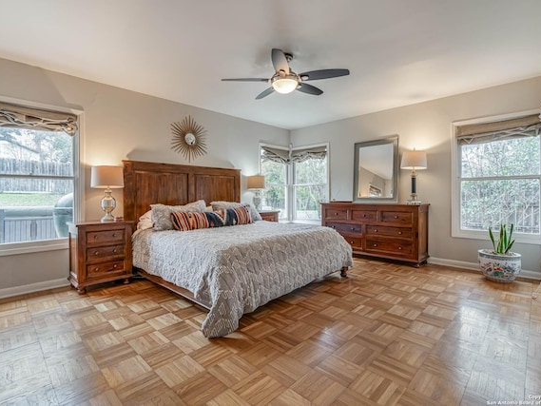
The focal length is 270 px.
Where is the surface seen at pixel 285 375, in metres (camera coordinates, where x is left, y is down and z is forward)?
(-0.09, 1.07, 1.71)

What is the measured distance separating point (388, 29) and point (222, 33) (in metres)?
1.51

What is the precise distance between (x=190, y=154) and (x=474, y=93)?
14.4 feet

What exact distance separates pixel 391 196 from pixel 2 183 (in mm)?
5427

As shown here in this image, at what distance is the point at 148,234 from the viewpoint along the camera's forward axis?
3374 mm

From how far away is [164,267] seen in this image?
2902mm

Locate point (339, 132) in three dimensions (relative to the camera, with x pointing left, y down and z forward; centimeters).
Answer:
(-138, -140, 549)

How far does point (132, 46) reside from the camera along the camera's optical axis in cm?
272

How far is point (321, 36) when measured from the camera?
2594 millimetres

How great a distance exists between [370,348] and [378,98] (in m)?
3.66

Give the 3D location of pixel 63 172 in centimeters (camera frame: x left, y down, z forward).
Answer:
(260, -38, 337)

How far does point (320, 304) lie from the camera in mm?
2778

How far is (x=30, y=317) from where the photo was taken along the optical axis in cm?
246

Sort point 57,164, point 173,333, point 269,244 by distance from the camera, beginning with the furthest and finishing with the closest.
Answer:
point 57,164 > point 269,244 > point 173,333

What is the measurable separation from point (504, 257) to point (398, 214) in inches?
52.0

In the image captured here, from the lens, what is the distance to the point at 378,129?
4.97 metres

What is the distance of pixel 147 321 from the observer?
2403mm

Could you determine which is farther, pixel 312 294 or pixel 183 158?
pixel 183 158

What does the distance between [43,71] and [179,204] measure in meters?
2.31

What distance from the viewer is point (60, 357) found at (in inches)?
72.7

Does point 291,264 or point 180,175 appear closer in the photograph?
point 291,264

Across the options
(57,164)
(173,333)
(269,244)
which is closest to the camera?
(173,333)

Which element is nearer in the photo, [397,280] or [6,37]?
[6,37]
